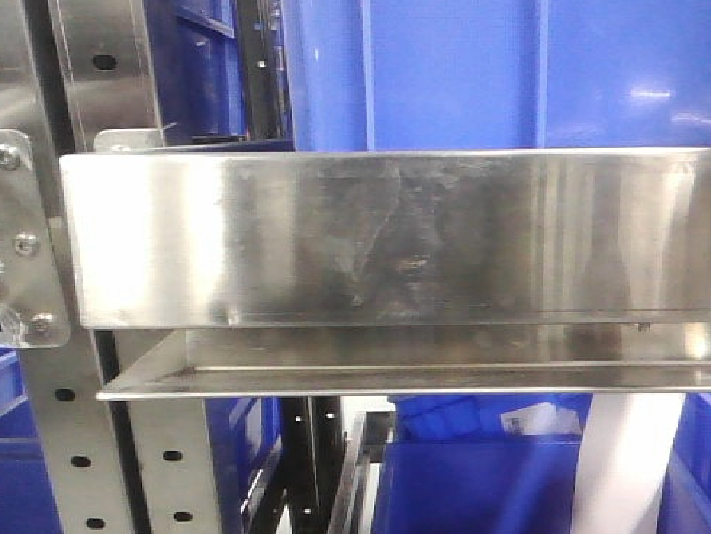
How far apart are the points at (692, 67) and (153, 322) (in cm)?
23.8
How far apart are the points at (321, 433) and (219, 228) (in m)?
0.99
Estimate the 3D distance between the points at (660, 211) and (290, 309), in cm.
15.2
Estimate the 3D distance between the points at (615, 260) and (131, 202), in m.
0.19
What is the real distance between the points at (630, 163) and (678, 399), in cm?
63.5
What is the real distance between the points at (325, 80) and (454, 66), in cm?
5.1
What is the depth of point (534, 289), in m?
0.28
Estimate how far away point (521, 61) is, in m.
0.28
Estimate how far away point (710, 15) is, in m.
0.28
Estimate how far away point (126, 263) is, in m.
0.28
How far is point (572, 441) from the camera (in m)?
0.90
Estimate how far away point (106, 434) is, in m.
0.46
